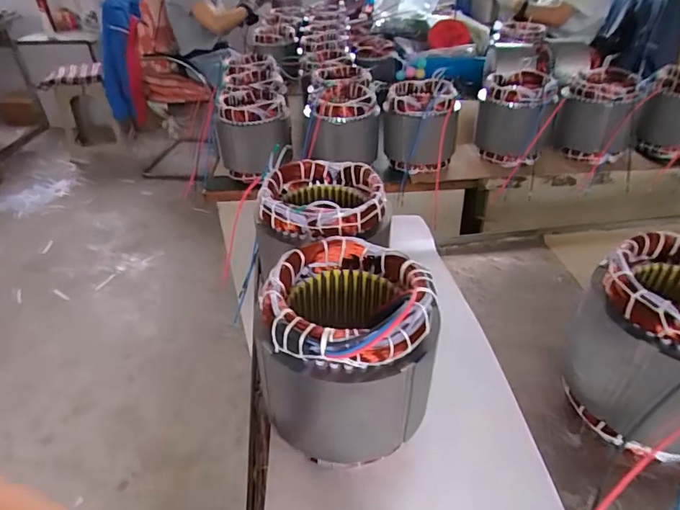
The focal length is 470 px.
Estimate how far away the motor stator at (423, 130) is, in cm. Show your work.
Opposite edges: (423, 79), (423, 172)
Physical size ~ 20.6 cm
Size in pixels = 172 - 79 = 93 px
Distance from the camera = focal length * physical size / size in pixels = 470 * 20.6 / 93 = 104.1 cm
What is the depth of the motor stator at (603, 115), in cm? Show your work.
Opposite edges: (602, 67), (603, 162)
Physical size ~ 20.8 cm
Size in pixels = sqrt((603 - 602)**2 + (162 - 67)**2) = 95 px
Distance from the camera = focal length * physical size / size in pixels = 470 * 20.8 / 95 = 102.9 cm
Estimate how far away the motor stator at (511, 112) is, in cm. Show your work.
Opposite edges: (514, 70), (514, 166)
Physical size ~ 20.7 cm
Size in pixels = 166 - 70 = 96 px
Distance from the camera = focal length * physical size / size in pixels = 470 * 20.7 / 96 = 101.3 cm
